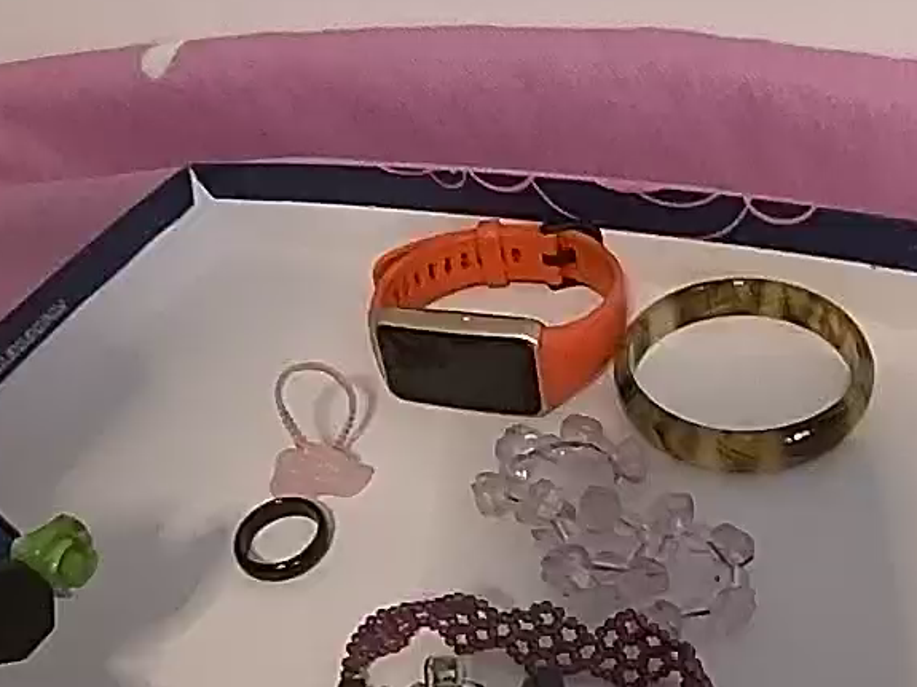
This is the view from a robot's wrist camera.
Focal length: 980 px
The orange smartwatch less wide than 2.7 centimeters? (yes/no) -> No
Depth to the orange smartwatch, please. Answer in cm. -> 22.8 centimeters
